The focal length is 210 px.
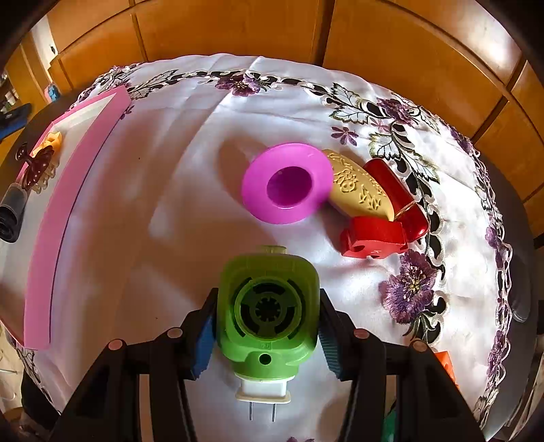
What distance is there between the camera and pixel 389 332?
0.373 ft

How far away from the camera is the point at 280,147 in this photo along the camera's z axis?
102 millimetres

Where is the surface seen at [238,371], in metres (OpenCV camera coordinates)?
(-0.014, 0.064, 0.085)

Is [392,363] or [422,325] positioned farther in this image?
[422,325]

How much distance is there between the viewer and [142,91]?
201mm

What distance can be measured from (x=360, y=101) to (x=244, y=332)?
27.4 cm

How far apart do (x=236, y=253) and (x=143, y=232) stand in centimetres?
7.0

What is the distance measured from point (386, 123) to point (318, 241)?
18.3 cm

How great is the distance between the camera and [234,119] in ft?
0.58

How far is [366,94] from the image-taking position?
8.31 inches

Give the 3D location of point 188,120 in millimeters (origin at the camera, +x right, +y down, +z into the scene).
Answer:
(-78, -117, 174)

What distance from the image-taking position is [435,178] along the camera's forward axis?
0.17m

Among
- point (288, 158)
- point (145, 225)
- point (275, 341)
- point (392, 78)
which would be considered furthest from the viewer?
point (392, 78)

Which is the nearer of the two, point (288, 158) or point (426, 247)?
point (288, 158)

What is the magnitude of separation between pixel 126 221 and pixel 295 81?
24.9 cm

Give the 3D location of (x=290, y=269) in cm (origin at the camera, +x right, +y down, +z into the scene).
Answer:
(1.1, 1.5, 9.5)

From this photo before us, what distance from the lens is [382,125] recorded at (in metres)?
0.19

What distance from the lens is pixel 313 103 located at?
0.633 feet

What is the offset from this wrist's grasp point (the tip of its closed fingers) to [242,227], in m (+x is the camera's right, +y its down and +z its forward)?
(-0.018, -0.043, 0.008)

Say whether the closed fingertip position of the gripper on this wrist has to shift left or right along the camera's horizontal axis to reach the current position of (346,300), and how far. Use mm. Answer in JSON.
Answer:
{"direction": "right", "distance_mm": 49}

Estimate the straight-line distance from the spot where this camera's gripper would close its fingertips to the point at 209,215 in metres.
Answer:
0.07

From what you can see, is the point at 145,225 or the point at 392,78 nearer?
the point at 145,225

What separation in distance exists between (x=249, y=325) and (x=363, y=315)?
7.8 centimetres

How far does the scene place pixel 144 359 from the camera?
2.45 inches

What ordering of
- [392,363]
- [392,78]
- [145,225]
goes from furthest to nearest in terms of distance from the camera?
[392,78] > [145,225] > [392,363]

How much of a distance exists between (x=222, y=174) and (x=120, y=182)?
0.09m

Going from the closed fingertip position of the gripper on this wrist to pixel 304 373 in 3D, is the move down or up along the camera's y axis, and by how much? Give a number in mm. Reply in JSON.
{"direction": "down", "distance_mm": 44}
